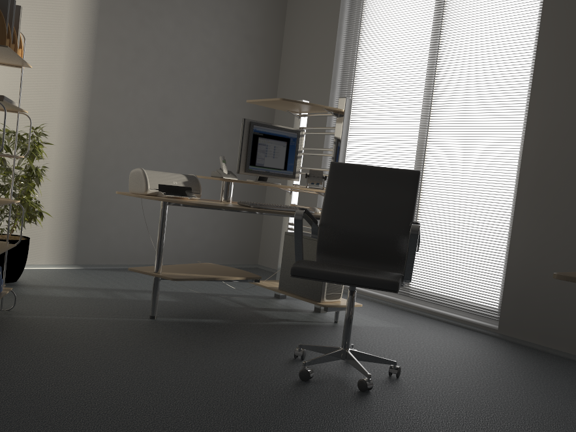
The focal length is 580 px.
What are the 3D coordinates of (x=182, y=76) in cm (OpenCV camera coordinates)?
(-97, -129, 536)

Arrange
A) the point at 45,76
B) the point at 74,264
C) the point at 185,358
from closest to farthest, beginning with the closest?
1. the point at 185,358
2. the point at 45,76
3. the point at 74,264

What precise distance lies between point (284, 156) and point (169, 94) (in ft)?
5.60

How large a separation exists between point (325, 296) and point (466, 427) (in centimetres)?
166

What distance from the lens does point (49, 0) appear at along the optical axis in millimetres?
4556

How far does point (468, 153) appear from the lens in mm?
4523

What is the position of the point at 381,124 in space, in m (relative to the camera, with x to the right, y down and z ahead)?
(0.85, -0.82, 5.22)

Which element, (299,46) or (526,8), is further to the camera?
(299,46)

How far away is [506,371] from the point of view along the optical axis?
126 inches

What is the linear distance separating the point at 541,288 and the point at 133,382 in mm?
2745

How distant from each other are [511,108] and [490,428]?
8.82 ft

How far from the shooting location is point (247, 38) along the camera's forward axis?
5771 mm

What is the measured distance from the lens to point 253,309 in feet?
13.3

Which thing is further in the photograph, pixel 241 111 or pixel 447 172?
pixel 241 111

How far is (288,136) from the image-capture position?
4.13m

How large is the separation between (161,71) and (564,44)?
3286 millimetres

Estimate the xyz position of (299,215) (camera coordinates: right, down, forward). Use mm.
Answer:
(52, -1, 2720)

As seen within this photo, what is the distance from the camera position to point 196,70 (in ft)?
17.9

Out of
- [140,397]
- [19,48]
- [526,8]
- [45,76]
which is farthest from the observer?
[45,76]

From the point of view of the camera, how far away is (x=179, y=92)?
5.36 m

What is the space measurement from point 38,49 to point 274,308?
2.71m

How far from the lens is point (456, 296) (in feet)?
14.4

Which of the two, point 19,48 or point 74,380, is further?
point 19,48
